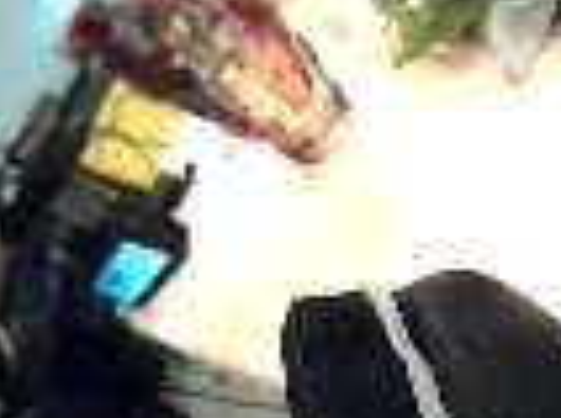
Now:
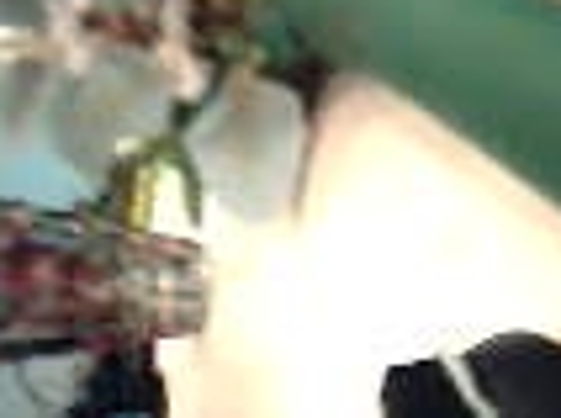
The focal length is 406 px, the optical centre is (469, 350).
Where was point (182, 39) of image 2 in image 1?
out of view
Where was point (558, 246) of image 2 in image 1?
out of view
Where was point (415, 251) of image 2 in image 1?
out of view
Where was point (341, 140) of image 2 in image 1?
out of view
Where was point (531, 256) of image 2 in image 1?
out of view
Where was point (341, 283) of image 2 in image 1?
out of view
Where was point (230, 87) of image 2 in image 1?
out of view
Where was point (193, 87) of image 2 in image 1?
out of view
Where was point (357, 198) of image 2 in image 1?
out of view
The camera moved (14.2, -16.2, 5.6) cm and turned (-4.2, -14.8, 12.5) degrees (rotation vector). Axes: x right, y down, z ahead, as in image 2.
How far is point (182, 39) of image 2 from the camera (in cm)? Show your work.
Match in image 1: out of view, so can't triangulate
Depth ≈ 12.2 cm
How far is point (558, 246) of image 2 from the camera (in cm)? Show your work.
Match in image 1: out of view, so can't triangulate
Depth ≈ 10.2 cm
